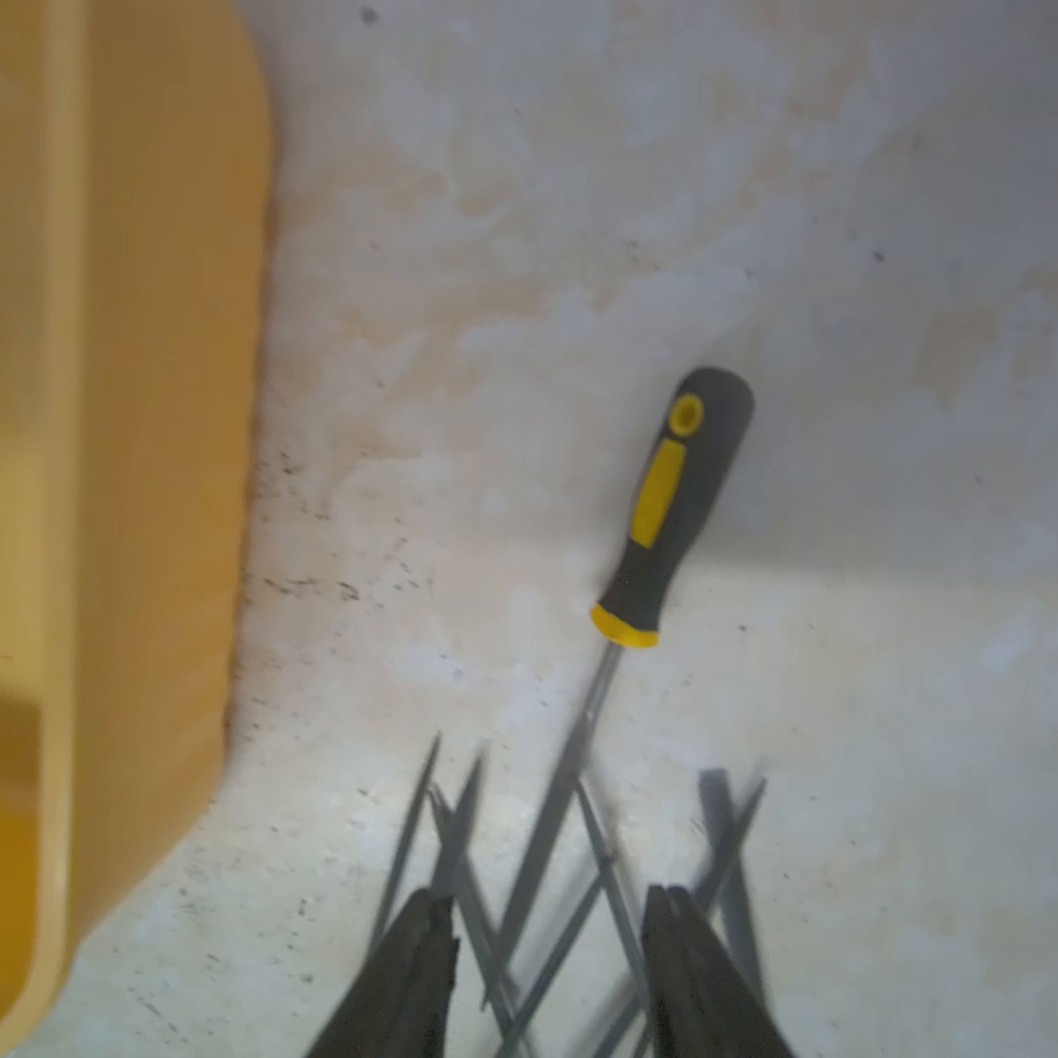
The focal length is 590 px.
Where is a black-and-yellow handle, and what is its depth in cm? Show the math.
Position in the image: (707, 420)
Opposite edges: (638, 493), (704, 520)
Apparent span = sqrt((704 - 638)**2 + (520 - 493)**2) = 71 px
Physical span ~ 1.7 cm
Depth = focal length * physical span / apparent span = 590 * 1.7 / 71 = 14.1 cm
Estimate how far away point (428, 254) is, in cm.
14.5
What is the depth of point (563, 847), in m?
0.168
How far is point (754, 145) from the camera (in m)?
0.131
